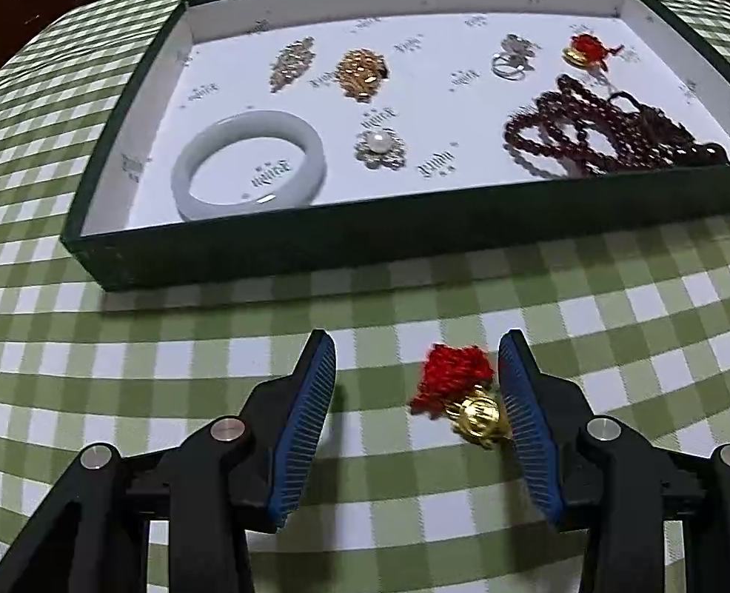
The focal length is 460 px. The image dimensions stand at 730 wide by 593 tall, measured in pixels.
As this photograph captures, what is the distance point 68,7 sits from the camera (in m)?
1.424

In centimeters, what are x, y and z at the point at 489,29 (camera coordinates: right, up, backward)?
(7.9, 17.4, -25.4)

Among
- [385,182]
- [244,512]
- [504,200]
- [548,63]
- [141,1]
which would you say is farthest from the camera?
[141,1]

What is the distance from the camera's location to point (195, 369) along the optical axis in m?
0.151

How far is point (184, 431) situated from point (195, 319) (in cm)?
4.3

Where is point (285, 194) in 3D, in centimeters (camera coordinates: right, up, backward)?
(-3.3, 4.1, -18.3)

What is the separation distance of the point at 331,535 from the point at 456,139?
0.171 metres

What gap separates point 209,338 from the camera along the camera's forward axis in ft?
0.515

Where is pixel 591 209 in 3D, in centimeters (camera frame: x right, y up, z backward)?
(8.3, 3.0, -15.1)

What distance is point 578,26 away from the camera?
10.12 inches

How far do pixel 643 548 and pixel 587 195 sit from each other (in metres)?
0.124

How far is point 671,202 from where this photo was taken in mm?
152

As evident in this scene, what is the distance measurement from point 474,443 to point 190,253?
4.38 inches

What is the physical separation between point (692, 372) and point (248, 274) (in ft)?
0.550

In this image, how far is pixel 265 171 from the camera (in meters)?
0.196

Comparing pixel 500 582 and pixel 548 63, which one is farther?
pixel 548 63

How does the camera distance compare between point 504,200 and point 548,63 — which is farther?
point 548,63

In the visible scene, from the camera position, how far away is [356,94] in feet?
0.723

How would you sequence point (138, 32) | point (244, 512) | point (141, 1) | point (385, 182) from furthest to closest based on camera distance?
point (141, 1), point (138, 32), point (385, 182), point (244, 512)

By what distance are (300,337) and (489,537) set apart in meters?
0.089

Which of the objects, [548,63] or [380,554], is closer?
[380,554]

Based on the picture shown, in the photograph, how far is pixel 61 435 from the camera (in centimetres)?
13.8

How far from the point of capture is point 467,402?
13.3 cm
